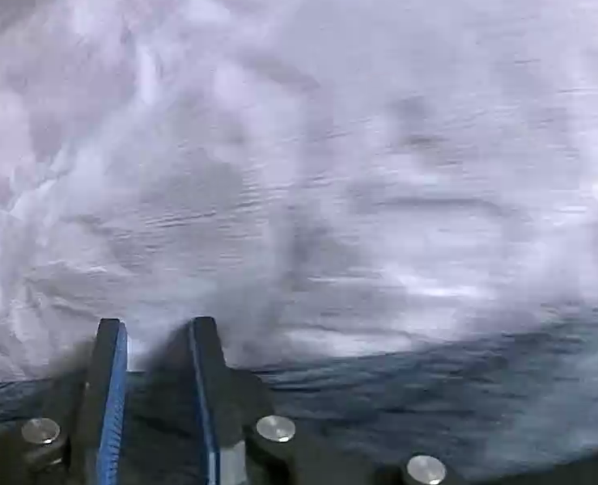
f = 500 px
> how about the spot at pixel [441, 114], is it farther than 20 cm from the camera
nope
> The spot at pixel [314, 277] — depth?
About 11 cm from the camera.
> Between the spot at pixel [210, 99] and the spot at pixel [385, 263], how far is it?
approx 6 cm
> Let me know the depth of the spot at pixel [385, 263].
It's roughly 11 cm from the lens.
